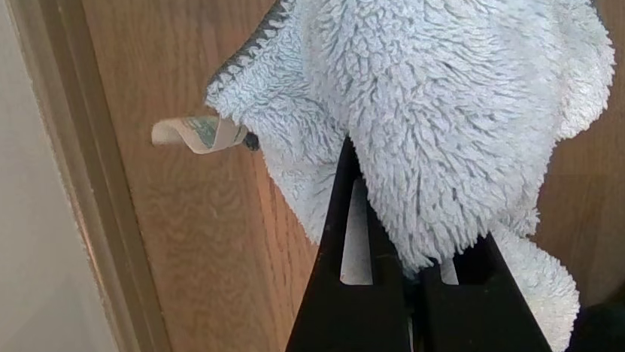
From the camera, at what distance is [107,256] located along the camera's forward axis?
514mm

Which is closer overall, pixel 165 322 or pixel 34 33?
pixel 34 33

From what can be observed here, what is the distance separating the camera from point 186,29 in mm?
447

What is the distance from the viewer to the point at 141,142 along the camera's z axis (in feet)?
1.65

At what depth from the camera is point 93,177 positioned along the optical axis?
1.591ft

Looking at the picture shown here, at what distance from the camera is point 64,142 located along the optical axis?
45.2 cm

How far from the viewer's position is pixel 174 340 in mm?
625

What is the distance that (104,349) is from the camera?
0.53 m

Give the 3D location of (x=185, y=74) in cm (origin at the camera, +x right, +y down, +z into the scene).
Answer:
(-11.7, -9.5, 46.5)

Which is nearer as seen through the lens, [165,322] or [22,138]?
[22,138]

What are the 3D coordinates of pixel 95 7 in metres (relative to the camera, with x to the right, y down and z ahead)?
(-0.193, -0.151, 0.449)

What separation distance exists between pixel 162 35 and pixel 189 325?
0.34 meters

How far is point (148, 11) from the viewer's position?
1.457ft

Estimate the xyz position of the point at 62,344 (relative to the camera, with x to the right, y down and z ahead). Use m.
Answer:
(-0.227, 0.154, 0.470)

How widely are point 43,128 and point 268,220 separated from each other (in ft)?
0.73

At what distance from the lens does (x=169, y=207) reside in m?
0.53

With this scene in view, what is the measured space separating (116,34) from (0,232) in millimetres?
193

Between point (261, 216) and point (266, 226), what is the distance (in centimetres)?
1.2

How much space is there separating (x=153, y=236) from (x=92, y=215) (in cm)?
7.8

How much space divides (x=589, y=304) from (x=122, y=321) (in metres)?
0.51
